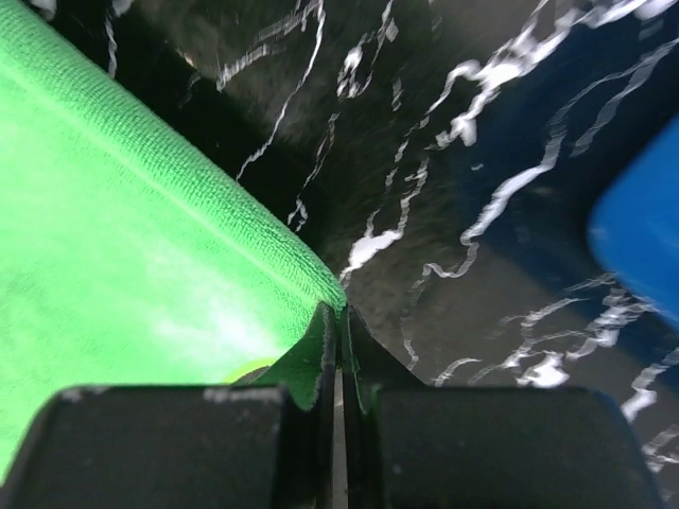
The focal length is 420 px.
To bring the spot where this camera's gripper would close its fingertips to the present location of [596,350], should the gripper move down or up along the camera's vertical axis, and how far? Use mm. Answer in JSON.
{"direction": "down", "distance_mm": 30}

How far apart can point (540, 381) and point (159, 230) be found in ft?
0.685

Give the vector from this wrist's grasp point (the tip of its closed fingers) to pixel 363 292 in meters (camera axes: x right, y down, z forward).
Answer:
(0.012, -0.003, 0.062)

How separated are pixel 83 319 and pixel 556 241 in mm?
234

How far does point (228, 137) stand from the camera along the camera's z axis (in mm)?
188

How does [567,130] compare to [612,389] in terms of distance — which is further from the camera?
[612,389]

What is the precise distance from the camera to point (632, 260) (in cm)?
18.0

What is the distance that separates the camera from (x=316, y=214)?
0.653ft

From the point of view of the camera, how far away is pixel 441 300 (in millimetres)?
213

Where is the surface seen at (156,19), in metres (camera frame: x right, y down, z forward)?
(-0.079, -0.101, 0.173)

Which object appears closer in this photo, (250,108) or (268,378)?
(268,378)

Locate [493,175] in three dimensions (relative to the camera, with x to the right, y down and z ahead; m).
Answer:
(0.070, -0.039, 0.192)

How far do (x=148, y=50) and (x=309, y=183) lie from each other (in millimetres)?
89

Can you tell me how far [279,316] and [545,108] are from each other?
0.481 feet

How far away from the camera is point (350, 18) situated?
172mm

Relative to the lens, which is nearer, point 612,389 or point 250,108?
point 250,108

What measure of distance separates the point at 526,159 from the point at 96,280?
0.208 metres

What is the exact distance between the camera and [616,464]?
0.100 ft

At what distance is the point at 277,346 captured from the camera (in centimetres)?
17.6

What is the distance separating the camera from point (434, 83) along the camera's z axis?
7.08 inches

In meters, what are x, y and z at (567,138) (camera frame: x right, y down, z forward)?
(0.101, -0.055, 0.187)

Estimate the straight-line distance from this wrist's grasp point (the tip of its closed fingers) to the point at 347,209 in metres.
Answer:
0.065

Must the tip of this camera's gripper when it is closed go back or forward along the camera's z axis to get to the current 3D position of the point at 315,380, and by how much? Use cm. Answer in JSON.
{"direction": "back", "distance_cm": 6.8}

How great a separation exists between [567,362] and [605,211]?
87mm

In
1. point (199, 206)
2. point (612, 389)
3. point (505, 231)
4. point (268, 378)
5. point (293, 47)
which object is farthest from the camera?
point (612, 389)

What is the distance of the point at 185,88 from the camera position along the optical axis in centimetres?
18.2

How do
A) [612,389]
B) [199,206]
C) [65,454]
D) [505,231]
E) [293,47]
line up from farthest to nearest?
[612,389], [505,231], [293,47], [199,206], [65,454]
